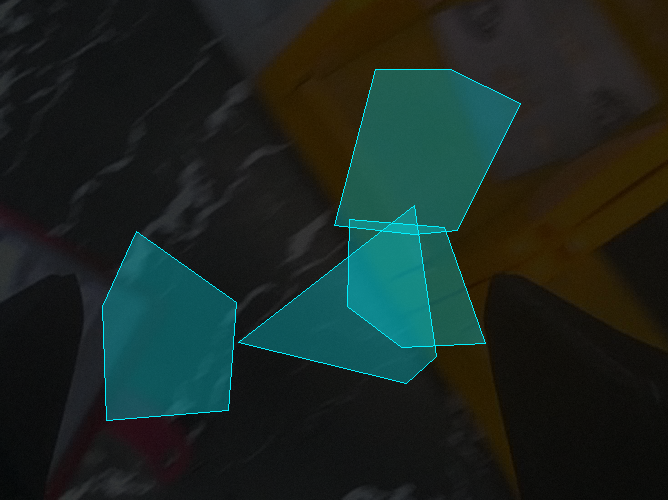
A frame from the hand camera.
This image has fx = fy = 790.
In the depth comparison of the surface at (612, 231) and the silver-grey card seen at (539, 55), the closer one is the surface at (612, 231).
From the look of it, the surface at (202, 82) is 37 centimetres from the camera.
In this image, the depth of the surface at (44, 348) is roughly 13 centimetres.
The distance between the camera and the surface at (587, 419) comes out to 11 centimetres.
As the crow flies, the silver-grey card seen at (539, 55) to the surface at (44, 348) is 31 centimetres.
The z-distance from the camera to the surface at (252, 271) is 37 centimetres.
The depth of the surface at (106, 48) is 36 centimetres.
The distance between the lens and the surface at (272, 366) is 37 centimetres.
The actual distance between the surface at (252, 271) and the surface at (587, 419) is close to 27 centimetres.
